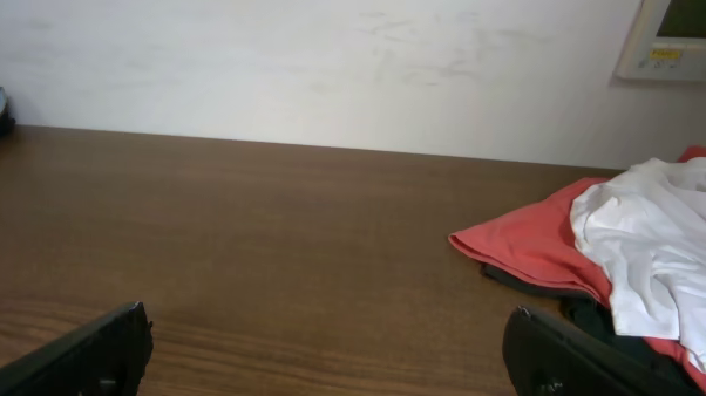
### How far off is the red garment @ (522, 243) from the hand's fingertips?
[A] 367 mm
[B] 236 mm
[A] 367 mm

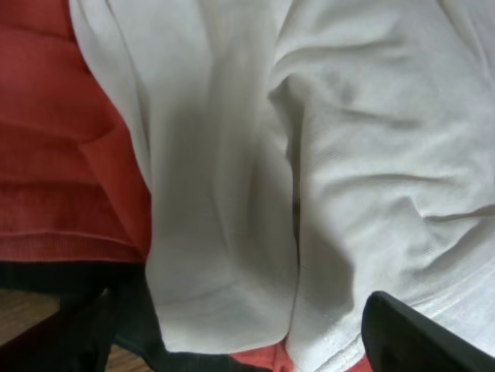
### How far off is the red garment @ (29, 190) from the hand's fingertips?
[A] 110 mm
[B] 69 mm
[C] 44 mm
[B] 69 mm

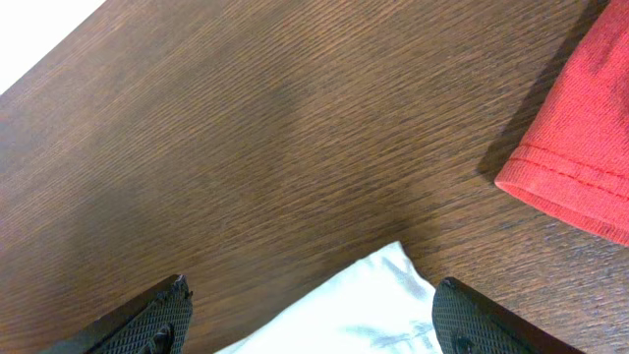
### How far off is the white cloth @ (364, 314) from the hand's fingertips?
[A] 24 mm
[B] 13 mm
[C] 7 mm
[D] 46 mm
[D] 46 mm

